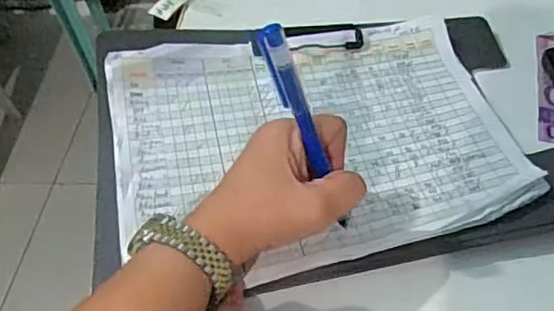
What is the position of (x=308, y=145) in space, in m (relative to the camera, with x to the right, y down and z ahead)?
(0.019, -0.006, 0.347)

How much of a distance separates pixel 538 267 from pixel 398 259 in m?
0.093

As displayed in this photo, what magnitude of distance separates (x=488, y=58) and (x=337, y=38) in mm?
140

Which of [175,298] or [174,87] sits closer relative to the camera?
[175,298]

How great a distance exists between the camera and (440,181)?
0.409m

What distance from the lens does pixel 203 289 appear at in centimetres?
31.6

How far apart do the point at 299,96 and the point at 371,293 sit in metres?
0.136

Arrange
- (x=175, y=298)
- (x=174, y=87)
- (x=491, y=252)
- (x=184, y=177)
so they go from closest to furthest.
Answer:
(x=175, y=298) < (x=491, y=252) < (x=184, y=177) < (x=174, y=87)

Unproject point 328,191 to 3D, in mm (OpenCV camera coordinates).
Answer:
(30, 21, 330)

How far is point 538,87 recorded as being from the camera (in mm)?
480

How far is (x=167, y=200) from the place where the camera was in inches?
16.19

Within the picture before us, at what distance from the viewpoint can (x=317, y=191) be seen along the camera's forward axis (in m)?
0.330

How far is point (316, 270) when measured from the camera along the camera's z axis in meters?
0.375

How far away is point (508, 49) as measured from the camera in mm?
516

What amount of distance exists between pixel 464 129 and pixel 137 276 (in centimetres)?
27.2

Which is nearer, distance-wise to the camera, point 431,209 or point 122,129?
point 431,209

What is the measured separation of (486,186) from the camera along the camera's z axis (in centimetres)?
39.6

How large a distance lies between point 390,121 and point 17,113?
134.7cm

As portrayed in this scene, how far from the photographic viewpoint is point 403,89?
477mm

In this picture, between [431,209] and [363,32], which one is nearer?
[431,209]

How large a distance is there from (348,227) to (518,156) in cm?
14.0

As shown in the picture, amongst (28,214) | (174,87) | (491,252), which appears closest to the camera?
(491,252)

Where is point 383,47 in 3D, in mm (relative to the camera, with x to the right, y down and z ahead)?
(95, -96, 507)
